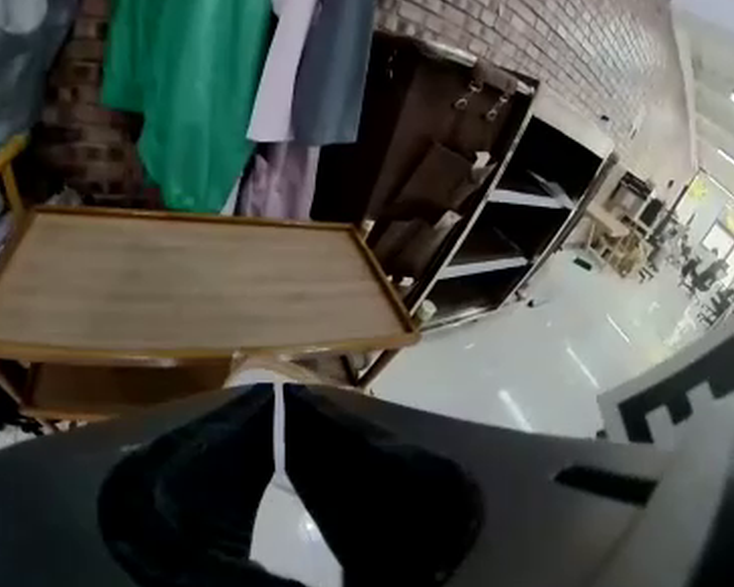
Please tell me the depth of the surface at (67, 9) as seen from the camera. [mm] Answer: It's about 277 mm away.
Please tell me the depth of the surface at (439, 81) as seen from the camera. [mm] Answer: It's about 516 mm away.
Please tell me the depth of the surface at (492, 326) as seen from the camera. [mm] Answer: It's about 1956 mm away.
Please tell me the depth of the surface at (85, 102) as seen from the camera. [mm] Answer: It's about 477 mm away.
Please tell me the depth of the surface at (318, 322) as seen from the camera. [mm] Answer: It's about 457 mm away.
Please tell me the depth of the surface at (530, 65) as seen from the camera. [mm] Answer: It's about 1227 mm away.
